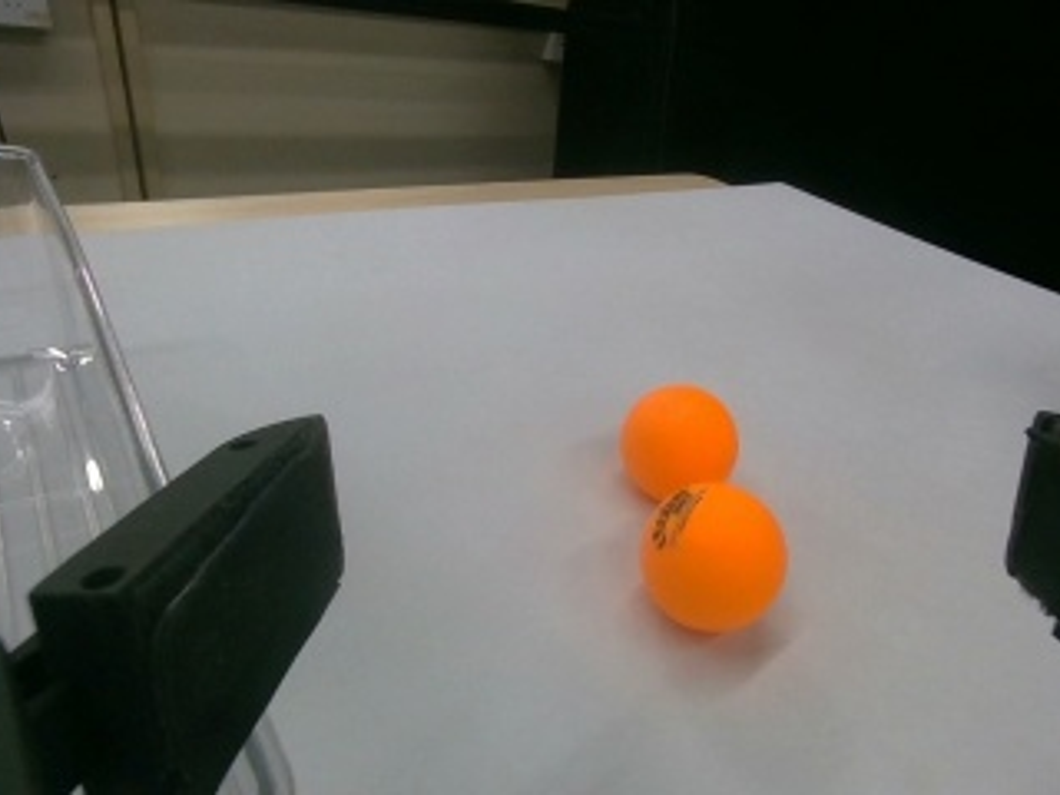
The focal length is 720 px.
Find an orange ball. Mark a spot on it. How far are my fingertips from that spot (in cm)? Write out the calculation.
Where the fingertips would meet: at (661, 445), depth: about 11.4 cm
Orange ball: at (713, 538), depth: about 18.1 cm
Forward = object depth - fingertip depth = 18.1 - 11.4 = 6.7 cm
Right of the fingertips: about 1.9 cm
Down from the fingertips: about 2.8 cm
Distance = sqrt(forward^2 + right^2 + down^2) = sqrt(6.7^2 + 1.9^2 + 2.8^2) = 7.5 cm
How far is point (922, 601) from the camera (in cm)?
22.7
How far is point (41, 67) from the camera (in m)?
1.161
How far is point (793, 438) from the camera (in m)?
0.296
